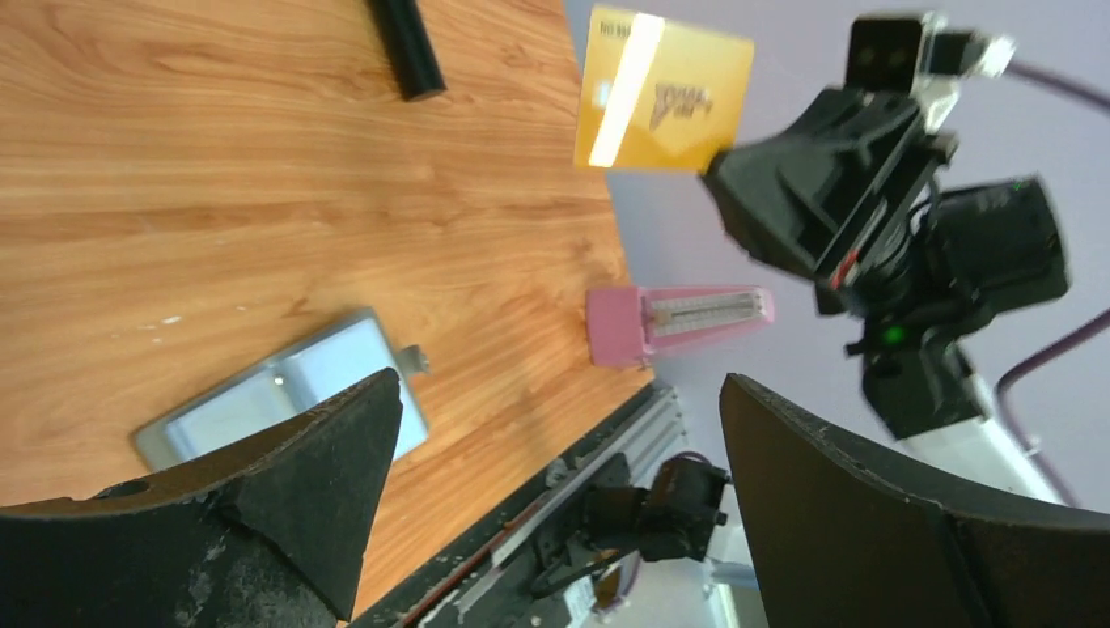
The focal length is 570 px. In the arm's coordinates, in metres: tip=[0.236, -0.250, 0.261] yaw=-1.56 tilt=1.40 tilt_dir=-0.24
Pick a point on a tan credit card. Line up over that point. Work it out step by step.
Tan credit card: pixel (668, 68)
Spot straight below the gripper: (154, 454)
Gap right in the picture ~ 0.034 m
Gap up in the picture ~ 0.126 m
Picture right, in the arm's axes = (cos(yaw), sin(yaw)) = (cos(-1.56), sin(-1.56)) = (0.011, -1.000)
Picture up, in the arm's axes = (-sin(yaw), cos(yaw)) = (1.000, 0.011)
Move = gap right * picture right + gap up * picture up = 0.034 * (0.011, -1.000) + 0.126 * (1.000, 0.011) = (0.126, -0.033) m
Goal = tip + move = (0.236, -0.250) + (0.126, -0.033) = (0.362, -0.283) m
Distance to move = sqrt(0.126**2 + (-0.033)**2) = 0.130 m
Lined up before moving (within 0.02 m)? 0.130 >= 0.02, so no
